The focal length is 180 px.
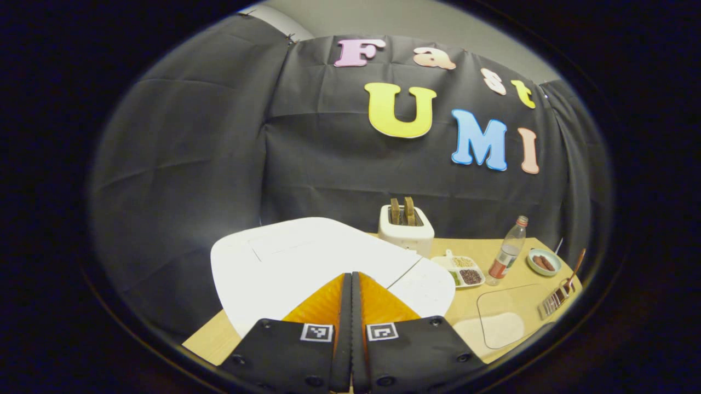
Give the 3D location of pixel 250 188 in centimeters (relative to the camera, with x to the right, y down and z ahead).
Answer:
(-49.2, -5.7, 76.1)

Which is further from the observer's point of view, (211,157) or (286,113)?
(286,113)

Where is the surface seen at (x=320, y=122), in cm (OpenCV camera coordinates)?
(-14.1, -40.5, 73.6)

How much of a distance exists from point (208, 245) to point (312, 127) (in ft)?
2.543

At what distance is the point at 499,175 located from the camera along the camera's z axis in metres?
0.631

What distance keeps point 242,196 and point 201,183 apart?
0.765 ft

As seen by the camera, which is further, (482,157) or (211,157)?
(482,157)

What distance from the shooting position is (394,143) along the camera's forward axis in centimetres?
70.3

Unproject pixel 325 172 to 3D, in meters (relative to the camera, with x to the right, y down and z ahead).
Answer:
(-0.114, -0.135, 0.767)

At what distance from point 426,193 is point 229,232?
3.042 feet

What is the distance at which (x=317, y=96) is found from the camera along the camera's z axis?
723 mm

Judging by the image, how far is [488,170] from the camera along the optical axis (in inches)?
25.37

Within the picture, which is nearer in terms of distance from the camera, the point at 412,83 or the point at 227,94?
the point at 227,94

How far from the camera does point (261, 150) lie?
31.11 inches

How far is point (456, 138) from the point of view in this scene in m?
0.653

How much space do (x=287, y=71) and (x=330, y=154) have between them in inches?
27.89

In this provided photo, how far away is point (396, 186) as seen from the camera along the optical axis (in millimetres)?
739

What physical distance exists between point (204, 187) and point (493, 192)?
51.38 inches

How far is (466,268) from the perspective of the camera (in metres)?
0.434

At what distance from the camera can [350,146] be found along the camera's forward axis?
73.2cm

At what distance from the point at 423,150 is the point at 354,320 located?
2.499ft
